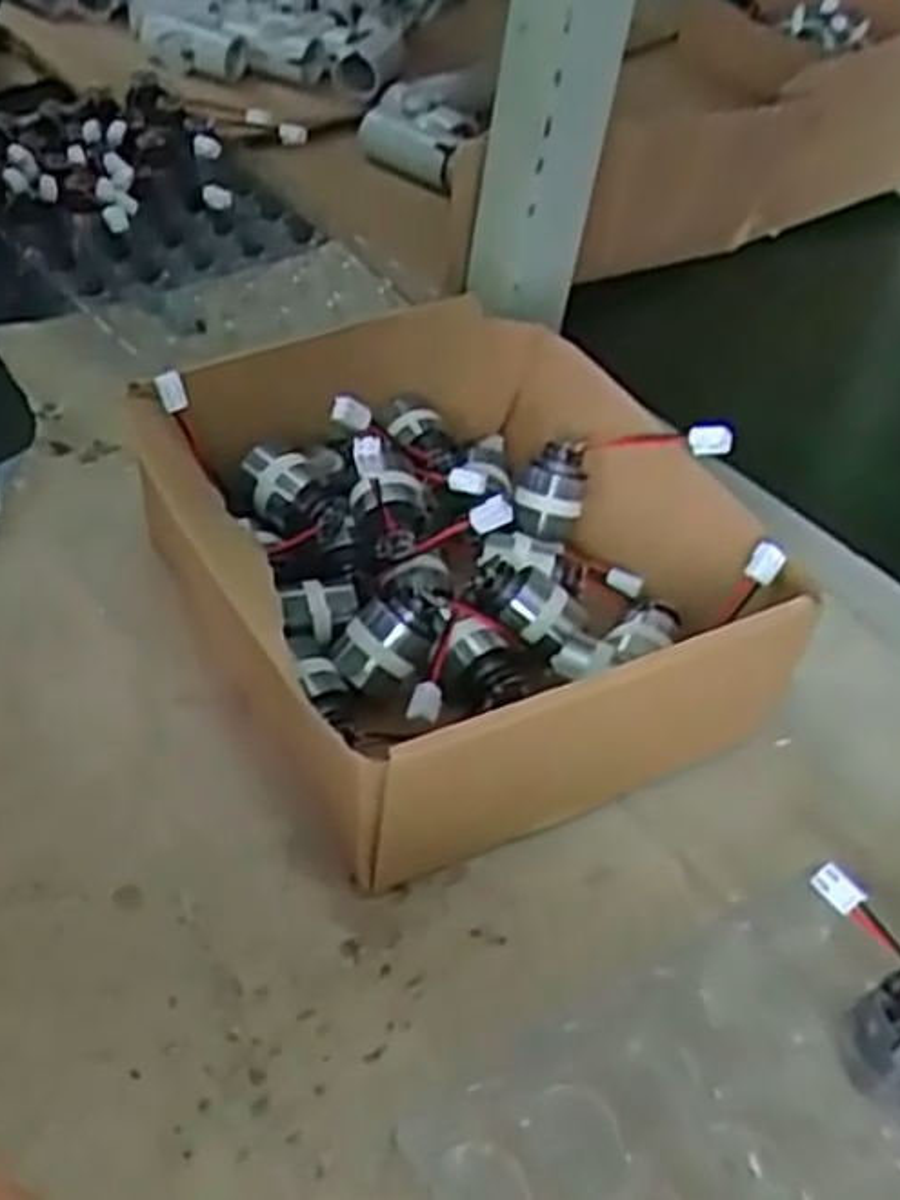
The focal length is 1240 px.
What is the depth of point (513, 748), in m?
0.45
